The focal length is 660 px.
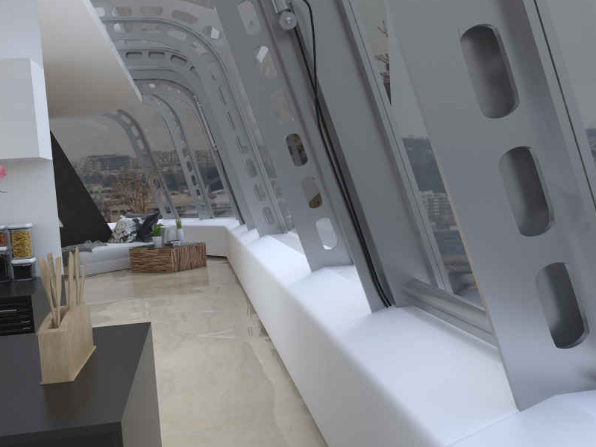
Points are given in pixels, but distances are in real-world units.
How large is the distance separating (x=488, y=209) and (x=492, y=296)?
21cm

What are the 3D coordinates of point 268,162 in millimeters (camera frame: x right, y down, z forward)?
(-316, -649, 7080)

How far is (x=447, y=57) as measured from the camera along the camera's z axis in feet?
4.99

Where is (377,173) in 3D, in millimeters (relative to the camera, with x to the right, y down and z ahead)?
(337, -212, 2814)

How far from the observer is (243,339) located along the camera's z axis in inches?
224

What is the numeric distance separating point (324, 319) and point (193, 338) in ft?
9.76

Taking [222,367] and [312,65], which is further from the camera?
[222,367]

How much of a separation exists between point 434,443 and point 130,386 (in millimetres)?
753

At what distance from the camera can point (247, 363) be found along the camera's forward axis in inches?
192

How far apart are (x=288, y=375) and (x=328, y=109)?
230 cm

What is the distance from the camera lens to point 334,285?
3779mm

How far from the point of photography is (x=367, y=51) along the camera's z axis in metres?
2.71

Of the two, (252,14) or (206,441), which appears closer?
(206,441)

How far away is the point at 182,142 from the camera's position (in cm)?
1319

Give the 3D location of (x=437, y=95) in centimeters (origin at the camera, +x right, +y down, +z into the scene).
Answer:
(32, -29, 152)

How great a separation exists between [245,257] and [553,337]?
6.04 metres

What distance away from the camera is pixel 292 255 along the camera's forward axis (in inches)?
217

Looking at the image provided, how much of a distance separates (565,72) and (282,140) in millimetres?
2988

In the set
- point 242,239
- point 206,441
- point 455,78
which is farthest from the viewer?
point 242,239

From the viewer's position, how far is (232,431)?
3.52 metres

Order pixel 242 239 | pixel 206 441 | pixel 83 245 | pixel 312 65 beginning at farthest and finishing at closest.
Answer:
1. pixel 83 245
2. pixel 242 239
3. pixel 206 441
4. pixel 312 65

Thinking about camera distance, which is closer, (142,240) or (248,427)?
(248,427)

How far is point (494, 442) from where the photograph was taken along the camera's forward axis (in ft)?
4.93
